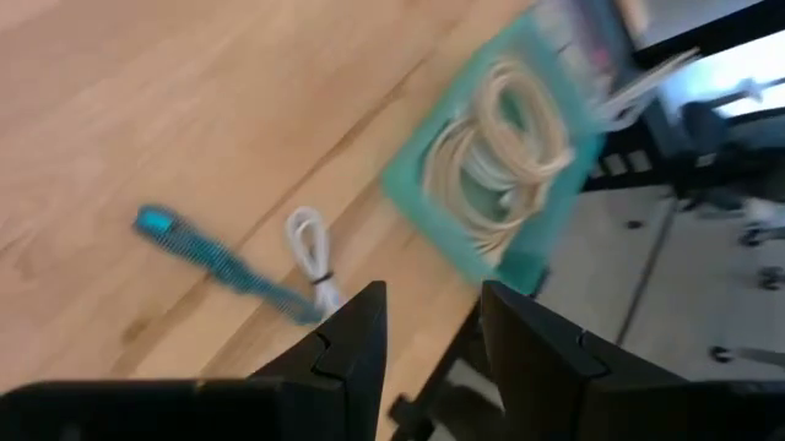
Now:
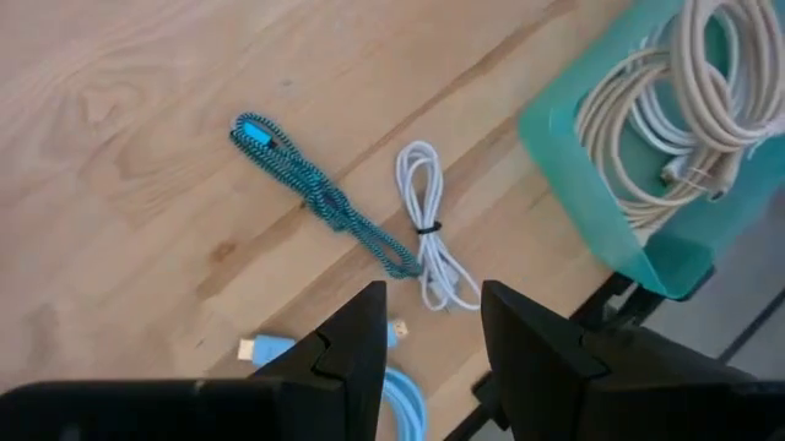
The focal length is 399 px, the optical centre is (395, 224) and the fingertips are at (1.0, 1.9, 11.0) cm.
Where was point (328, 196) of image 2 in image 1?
[229, 265]
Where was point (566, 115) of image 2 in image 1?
[410, 173]
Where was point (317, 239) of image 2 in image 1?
[224, 304]
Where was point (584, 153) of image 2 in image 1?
[436, 199]
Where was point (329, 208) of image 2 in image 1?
[231, 275]
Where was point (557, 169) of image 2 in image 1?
[417, 214]
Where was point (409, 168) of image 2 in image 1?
[297, 230]
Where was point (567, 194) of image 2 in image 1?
[431, 232]
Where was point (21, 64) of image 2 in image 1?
out of view
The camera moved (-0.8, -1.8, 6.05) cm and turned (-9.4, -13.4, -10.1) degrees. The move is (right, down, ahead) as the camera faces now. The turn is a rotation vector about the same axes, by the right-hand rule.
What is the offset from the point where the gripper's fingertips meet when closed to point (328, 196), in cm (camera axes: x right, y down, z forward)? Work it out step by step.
In image 1: (229, 265)
Lens distortion: small
Without the rotation = (229, 265) rotated by (9.4, 13.4, 10.1) degrees = (331, 179)
Parallax in y = 179 - 196 = -17 px
Pixels from centre = 179 - 224 = -45 px
Depth = (focal length · move down - pixels from centre · move ahead) / parallax = (399 · (-1.8) - (-45) · 6.05) / (-17) = (-718.2 - (-272.25)) / (-17) = -445.95 / (-17) = 26.2 cm
Right of the camera = (x - centre x) · depth / focal length = (328 - 395) · 26.2 / 399 = -4.4 cm
Down from the camera = (y - centre y) · depth / focal length = (196 - 224) · 26.2 / 399 = -1.8 cm
Offset = (right, down, depth) - fingertips = (-4.4, -1.8, 26.2) - (1.0, 1.9, 11.0) = (-5.4, -3.7, 15.2) cm
Between the fingers? no
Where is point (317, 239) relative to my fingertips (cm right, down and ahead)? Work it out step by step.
In image 1: (224, 304)
Lens distortion: small
Without the rotation = (224, 304) rotated by (9.4, 13.4, 10.1) degrees = (323, 214)
Parallax in y = 214 - 239 = -25 px
Pixels from centre = 214 - 224 = -10 px
Depth = (focal length · move down - pixels from centre · move ahead) / parallax = (399 · (-1.8) - (-10) · 6.05) / (-25) = (-718.2 - (-60.5)) / (-25) = -657.7 / (-25) = 26.3 cm
Right of the camera = (x - centre x) · depth / focal length = (317 - 395) · 26.3 / 399 = -5.1 cm
Down from the camera = (y - centre y) · depth / focal length = (239 - 224) · 26.3 / 399 = 1.0 cm
Offset = (right, down, depth) - fingertips = (-5.1, 1.0, 26.3) - (1.0, 1.9, 11.0) = (-6.1, -0.9, 15.3) cm
Between the fingers? no
